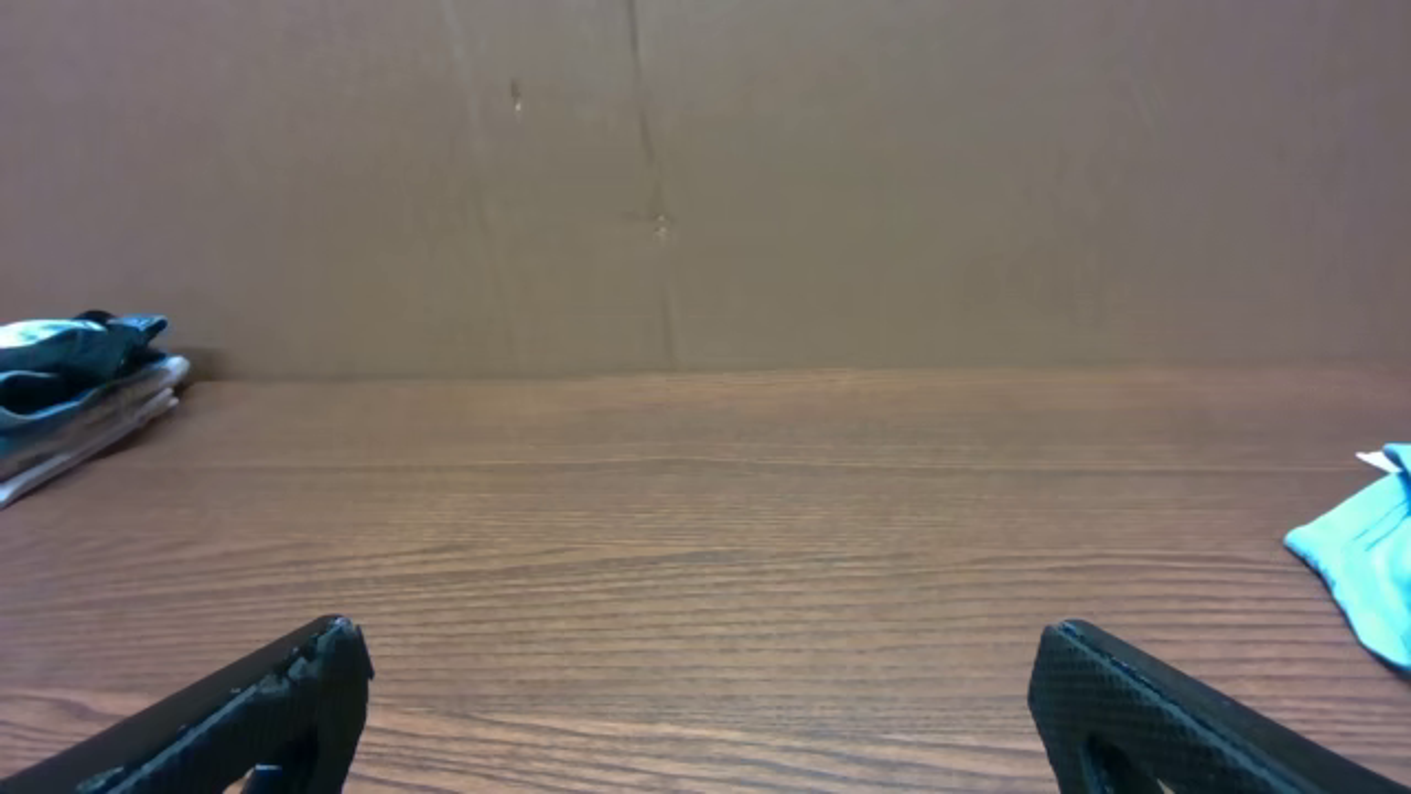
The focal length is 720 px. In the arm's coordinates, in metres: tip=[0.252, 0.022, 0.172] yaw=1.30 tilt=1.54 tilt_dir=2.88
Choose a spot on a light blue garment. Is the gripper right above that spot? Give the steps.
Light blue garment: at (1354, 543)
Going straight down, the gripper lands: below the image
Offset right in the image: about 0.314 m
Offset up in the image: about 0.220 m
Image right, in the arm's axes = (cos(yaw), sin(yaw)) = (cos(1.30), sin(1.30)) = (0.267, 0.964)
Image up, in the arm's axes = (-sin(yaw), cos(yaw)) = (-0.964, 0.267)
Move = offset right * image right + offset up * image up = 0.314 * (0.267, 0.964) + 0.220 * (-0.964, 0.267) = (-0.128, 0.361) m
Goal = tip + move = (0.252, 0.022) + (-0.128, 0.361) = (0.124, 0.383) m
Distance to move = sqrt((-0.128)^2 + 0.361^2) = 0.383 m
Lined up (within 0.02 m)? 0.383 >= 0.02, so no
